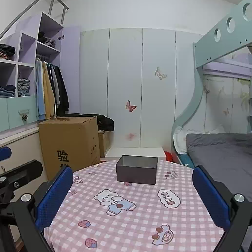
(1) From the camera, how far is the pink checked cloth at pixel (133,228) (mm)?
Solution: 297 mm, roughly.
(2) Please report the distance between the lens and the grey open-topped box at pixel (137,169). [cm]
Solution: The grey open-topped box at pixel (137,169) sits about 49.4 cm away.
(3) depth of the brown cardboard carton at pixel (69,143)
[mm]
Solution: About 1092 mm.
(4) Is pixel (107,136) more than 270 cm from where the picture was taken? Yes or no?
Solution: No
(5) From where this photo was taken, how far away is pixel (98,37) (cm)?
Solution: Roughly 158.5 cm.
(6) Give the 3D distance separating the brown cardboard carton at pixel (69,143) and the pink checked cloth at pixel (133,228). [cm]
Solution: It comes to 91.7 cm.
